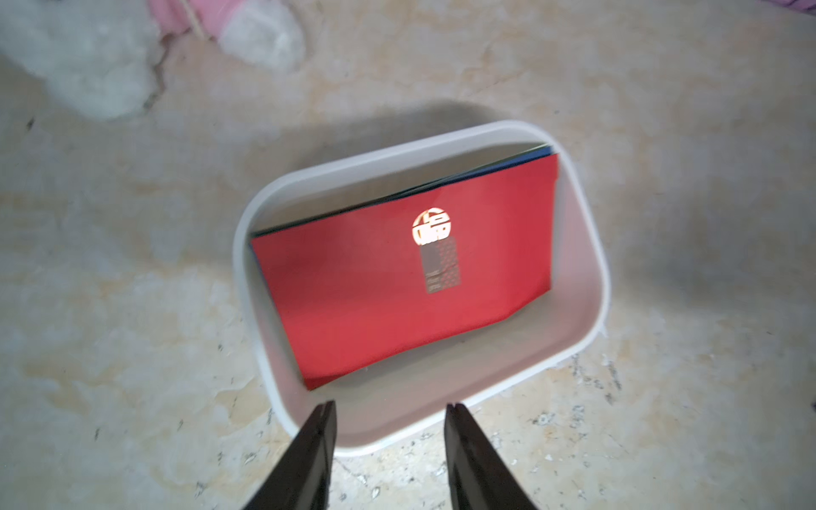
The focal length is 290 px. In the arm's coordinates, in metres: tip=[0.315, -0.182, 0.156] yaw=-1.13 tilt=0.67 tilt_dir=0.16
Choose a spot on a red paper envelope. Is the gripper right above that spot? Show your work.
Red paper envelope: pixel (386, 277)
Where the gripper would land: (362, 359)
Offset right in the picture ≈ 0.013 m
Offset up in the picture ≈ 0.053 m
Picture right, in the arm's axes = (cos(yaw), sin(yaw)) = (cos(-1.13), sin(-1.13)) = (0.427, -0.904)
Picture up, in the arm's axes = (-sin(yaw), cos(yaw)) = (0.904, 0.427)
Move = offset right × picture right + offset up × picture up = 0.013 × (0.427, -0.904) + 0.053 × (0.904, 0.427) = (0.053, 0.011) m
New position = tip + move = (0.315, -0.182) + (0.053, 0.011) = (0.368, -0.171) m
Length of the move = √(0.053² + 0.011²) = 0.054 m
Lined up (within 0.02 m)? 0.054 ≥ 0.02, so no
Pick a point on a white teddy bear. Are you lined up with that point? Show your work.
White teddy bear: pixel (89, 45)
Where the gripper would land: (362, 359)
Offset right in the picture ≈ -0.179 m
Offset up in the picture ≈ 0.190 m
Picture right, in the arm's axes = (cos(yaw), sin(yaw)) = (cos(-1.13), sin(-1.13)) = (0.427, -0.904)
Picture up, in the arm's axes = (-sin(yaw), cos(yaw)) = (0.904, 0.427)
Move = offset right × picture right + offset up × picture up = -0.179 × (0.427, -0.904) + 0.190 × (0.904, 0.427) = (0.095, 0.243) m
New position = tip + move = (0.315, -0.182) + (0.095, 0.243) = (0.410, 0.061) m
Length of the move = √(0.095² + 0.243²) = 0.261 m
Lined up (within 0.02 m)? 0.261 ≥ 0.02, so no
